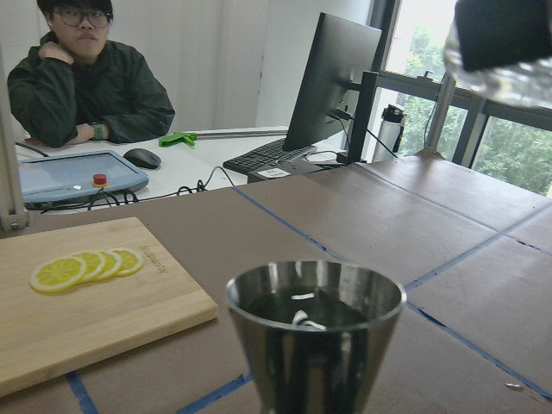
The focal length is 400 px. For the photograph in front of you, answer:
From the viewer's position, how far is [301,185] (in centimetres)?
89.2

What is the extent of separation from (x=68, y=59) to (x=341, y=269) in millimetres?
1313

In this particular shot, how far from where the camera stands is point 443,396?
0.41 m

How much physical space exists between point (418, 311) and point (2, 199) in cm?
57.0

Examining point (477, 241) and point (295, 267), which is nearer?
point (295, 267)

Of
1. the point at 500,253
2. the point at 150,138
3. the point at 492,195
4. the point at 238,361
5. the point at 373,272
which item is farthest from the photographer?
the point at 150,138

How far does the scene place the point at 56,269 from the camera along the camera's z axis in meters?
0.46

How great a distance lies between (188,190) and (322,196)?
28.9cm

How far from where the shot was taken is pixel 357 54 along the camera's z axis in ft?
3.57

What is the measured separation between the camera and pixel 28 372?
1.118ft

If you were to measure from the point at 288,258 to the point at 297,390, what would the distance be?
513 mm

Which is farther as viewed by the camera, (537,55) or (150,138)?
(150,138)

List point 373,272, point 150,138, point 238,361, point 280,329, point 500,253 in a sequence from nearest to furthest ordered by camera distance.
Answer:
1. point 280,329
2. point 373,272
3. point 238,361
4. point 500,253
5. point 150,138

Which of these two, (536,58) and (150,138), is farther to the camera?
(150,138)

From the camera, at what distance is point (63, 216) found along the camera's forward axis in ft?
1.98

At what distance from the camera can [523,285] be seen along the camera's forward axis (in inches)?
25.36

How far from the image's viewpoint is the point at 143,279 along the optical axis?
1.569 feet

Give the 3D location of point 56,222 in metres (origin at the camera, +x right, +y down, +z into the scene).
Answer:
(-0.317, 0.020, 0.578)

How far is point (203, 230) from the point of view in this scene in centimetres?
64.3

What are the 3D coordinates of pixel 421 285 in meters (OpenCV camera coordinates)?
(0.215, 0.114, 0.595)

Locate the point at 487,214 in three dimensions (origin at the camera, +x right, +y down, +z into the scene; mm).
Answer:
(477, 12, 905)

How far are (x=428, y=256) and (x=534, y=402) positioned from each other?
289 millimetres

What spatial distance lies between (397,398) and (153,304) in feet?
0.90
